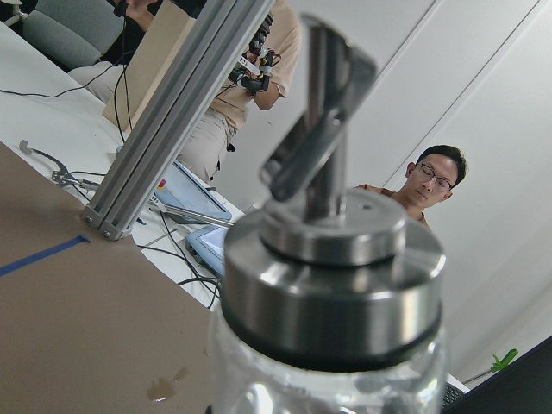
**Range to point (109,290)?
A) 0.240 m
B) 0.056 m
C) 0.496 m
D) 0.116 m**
C

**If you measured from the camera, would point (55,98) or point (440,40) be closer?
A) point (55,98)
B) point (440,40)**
A

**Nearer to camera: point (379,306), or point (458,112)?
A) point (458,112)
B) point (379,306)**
B

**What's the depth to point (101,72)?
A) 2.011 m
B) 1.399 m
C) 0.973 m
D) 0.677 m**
B

